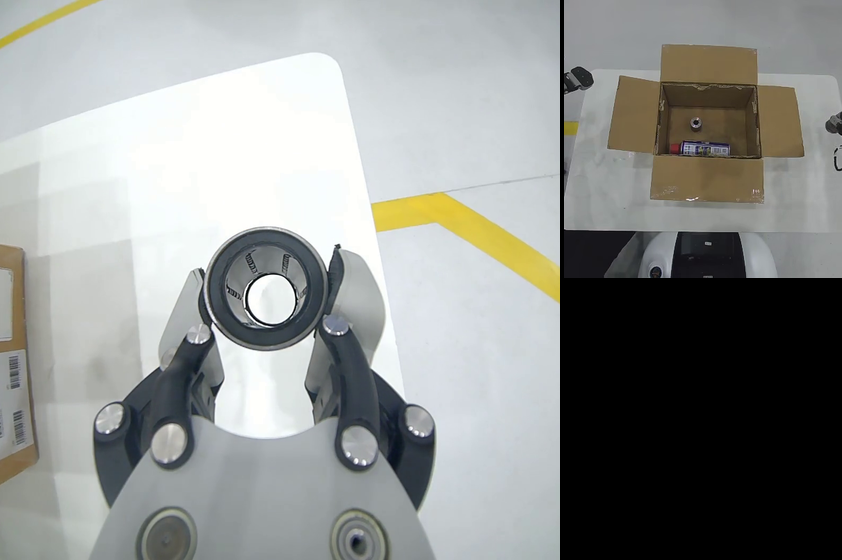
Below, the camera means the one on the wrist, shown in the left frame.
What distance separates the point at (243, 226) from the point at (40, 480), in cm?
34.5
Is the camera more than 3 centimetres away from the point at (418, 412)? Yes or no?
yes
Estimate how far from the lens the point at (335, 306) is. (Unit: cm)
9.1
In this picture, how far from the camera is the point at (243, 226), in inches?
9.5
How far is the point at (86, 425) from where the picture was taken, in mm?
244
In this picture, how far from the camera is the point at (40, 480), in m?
0.244
